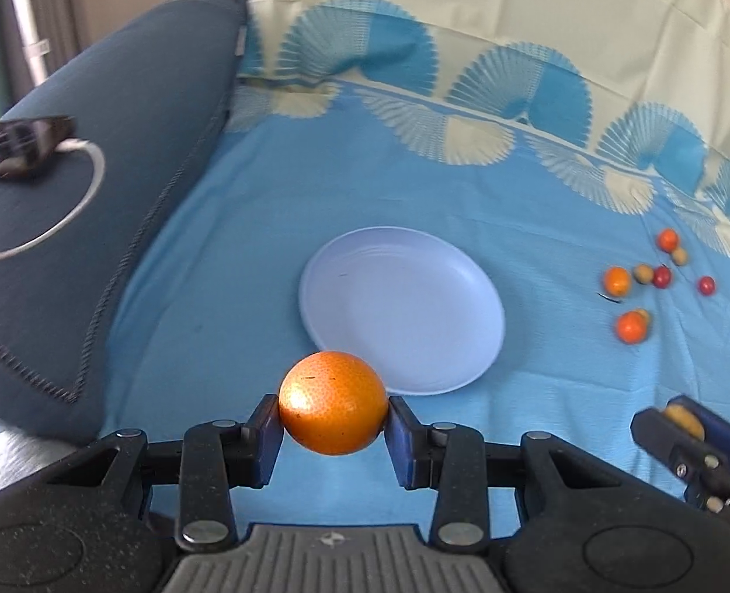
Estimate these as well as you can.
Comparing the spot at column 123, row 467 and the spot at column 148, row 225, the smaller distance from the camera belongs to the spot at column 123, row 467.
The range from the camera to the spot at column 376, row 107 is 24.5 inches.
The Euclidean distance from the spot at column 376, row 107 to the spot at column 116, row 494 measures 25.6 inches.
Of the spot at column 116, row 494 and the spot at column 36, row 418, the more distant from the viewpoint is the spot at column 36, row 418.
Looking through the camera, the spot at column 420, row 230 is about 19.9 inches away.
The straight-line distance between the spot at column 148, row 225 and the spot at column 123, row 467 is 15.1 inches.
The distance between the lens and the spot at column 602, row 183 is 25.4 inches.
